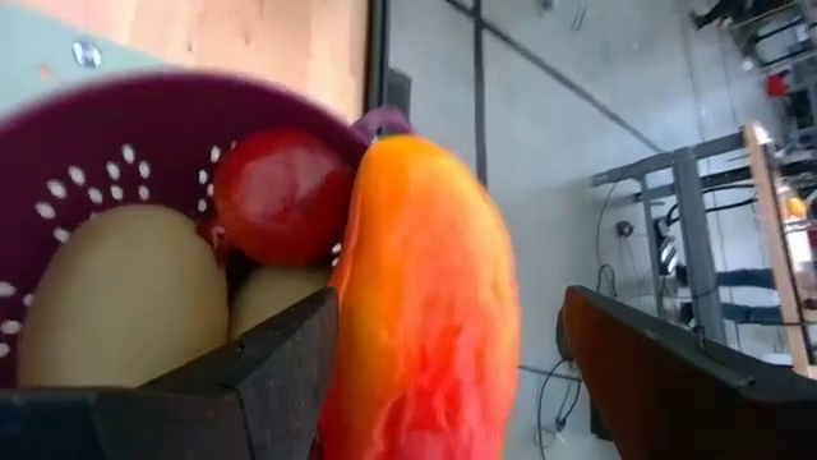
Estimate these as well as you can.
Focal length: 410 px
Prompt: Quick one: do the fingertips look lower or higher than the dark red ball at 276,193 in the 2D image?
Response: lower

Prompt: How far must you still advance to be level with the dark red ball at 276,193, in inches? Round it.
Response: 1

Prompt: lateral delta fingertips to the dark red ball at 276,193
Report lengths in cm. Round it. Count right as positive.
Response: -5

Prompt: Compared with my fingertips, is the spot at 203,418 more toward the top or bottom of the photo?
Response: bottom

